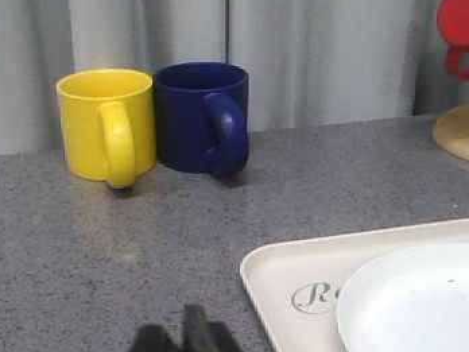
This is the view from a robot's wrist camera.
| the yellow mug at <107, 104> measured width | 3.3 inches |
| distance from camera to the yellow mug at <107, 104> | 22.3 inches |
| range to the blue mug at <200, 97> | 22.6 inches |
